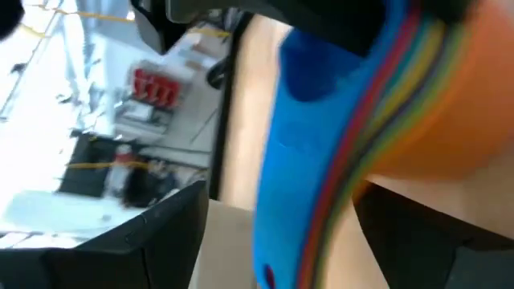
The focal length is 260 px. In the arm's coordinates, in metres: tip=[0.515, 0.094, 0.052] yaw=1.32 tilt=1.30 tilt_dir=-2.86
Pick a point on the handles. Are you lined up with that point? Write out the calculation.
Handles: at (322, 177)
Spot straight below the gripper: (283, 192)
Error right in the picture ≈ 0.028 m
Error up in the picture ≈ -0.007 m (measured parallel to the ground, though from here the point appears above the landing spot)
Picture right, in the arm's axes = (cos(yaw), sin(yaw)) = (cos(1.32), sin(1.32)) = (0.248, 0.969)
Picture up, in the arm's axes = (-sin(yaw), cos(yaw)) = (-0.969, 0.248)
Move = error right × picture right + error up × picture up = 0.028 × (0.248, 0.969) + (-0.007) × (-0.969, 0.248) = (0.014, 0.025) m
Goal = tip + move = (0.515, 0.094) + (0.014, 0.025) = (0.529, 0.119) m
Length of the move = √(0.014² + 0.025²) = 0.029 m
Lined up (within 0.02 m)? 0.029 ≥ 0.02, so no
